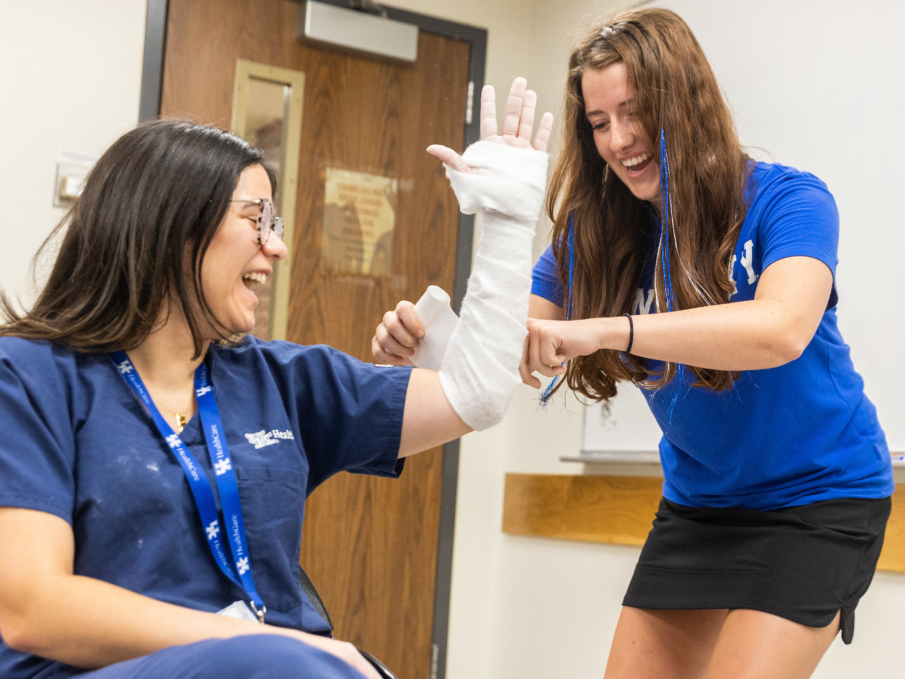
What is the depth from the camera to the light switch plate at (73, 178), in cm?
296.5
